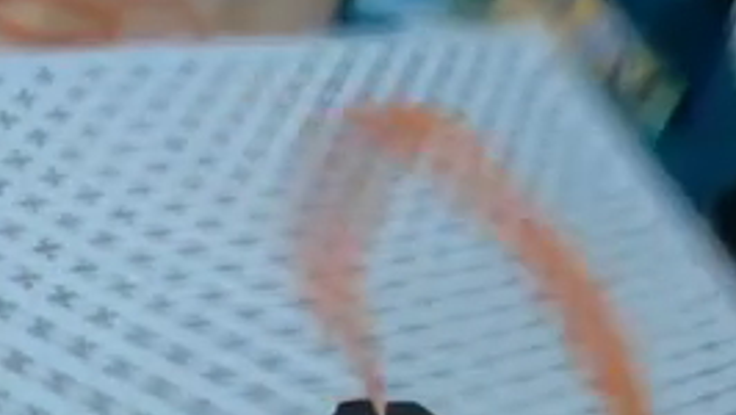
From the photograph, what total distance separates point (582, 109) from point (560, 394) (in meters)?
0.140

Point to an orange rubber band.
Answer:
(480,275)

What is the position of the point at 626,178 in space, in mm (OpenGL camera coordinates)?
(98, 10, -351)

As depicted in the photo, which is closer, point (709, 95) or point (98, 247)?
point (98, 247)

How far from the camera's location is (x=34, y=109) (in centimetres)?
26.9

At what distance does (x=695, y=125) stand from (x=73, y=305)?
0.450 m

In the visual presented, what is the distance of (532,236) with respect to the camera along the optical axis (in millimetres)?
312

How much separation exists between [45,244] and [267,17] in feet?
1.148

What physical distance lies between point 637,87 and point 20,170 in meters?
0.417

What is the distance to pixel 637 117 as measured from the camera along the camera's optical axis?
0.574 metres

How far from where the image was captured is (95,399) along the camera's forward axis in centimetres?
21.7

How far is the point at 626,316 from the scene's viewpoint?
0.992 feet

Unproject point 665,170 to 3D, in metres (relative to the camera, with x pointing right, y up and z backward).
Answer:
(0.174, 0.021, -0.544)

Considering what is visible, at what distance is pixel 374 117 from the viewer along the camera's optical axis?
0.324 meters

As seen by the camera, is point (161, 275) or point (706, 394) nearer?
point (161, 275)

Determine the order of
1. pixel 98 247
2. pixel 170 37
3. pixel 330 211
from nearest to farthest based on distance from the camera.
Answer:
pixel 98 247 → pixel 330 211 → pixel 170 37

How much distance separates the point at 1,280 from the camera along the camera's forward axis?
0.228 metres

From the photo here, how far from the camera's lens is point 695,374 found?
0.970 ft
